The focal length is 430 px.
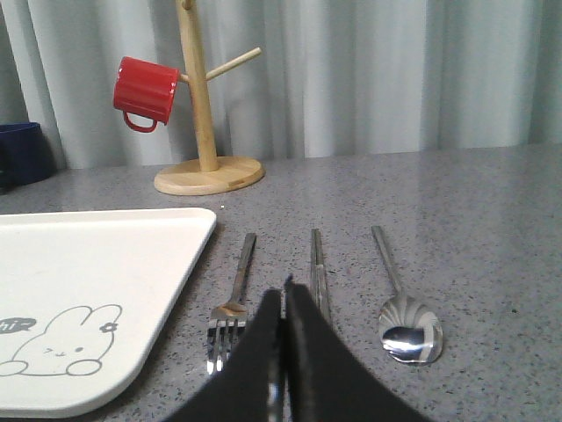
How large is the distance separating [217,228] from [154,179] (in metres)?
0.181

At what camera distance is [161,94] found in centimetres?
51.3

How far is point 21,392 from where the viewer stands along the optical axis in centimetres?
24.1

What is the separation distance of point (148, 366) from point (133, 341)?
0.088ft

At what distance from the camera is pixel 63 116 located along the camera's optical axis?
67.9cm

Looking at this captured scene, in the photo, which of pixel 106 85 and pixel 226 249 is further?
pixel 106 85

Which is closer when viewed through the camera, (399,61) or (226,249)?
(226,249)

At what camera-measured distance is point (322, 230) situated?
1.366 feet

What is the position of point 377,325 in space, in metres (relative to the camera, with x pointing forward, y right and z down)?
(0.278, 0.063, 0.080)

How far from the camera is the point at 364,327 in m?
0.276

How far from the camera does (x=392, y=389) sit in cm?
22.7

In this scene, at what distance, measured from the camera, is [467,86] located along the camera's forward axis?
2.078 ft

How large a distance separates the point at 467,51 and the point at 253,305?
19.96 inches

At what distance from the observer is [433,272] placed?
33.1cm

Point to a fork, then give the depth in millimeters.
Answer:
(235, 291), 321 millimeters

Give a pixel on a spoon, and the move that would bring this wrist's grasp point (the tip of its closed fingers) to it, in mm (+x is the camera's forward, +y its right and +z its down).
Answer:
[399, 300], offset (171, 78, 34)

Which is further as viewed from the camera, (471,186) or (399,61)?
(399,61)

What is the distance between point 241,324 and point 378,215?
0.228 metres

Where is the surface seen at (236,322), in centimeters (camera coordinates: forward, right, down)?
(26.1, -2.5, 7.3)
